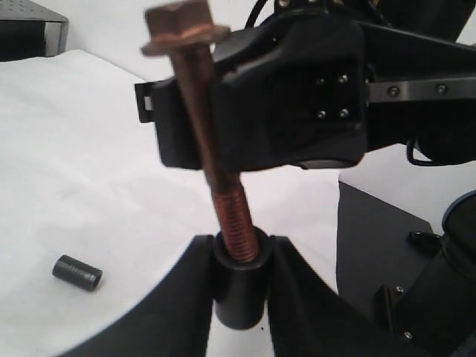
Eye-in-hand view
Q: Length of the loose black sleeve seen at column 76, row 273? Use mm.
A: 36 mm
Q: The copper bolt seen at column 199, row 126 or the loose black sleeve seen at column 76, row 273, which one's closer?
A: The copper bolt
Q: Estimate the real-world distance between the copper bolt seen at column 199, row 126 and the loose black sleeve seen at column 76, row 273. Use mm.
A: 247 mm
